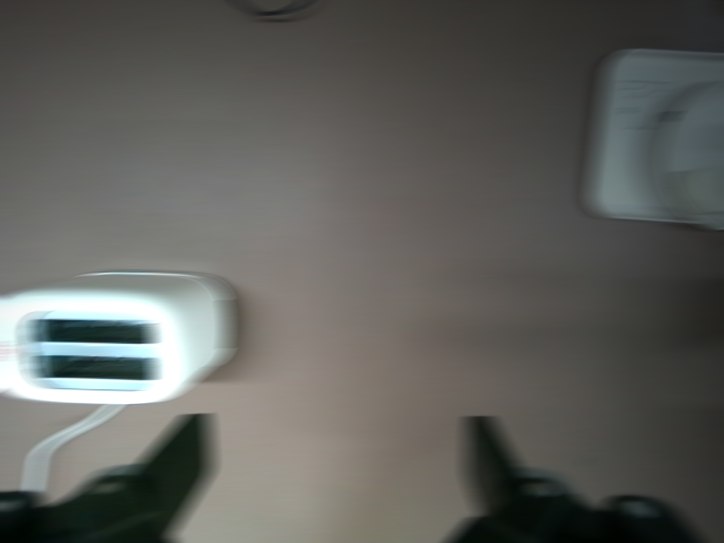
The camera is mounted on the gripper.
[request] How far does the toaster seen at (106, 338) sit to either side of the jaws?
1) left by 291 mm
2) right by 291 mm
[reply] 1) left by 291 mm
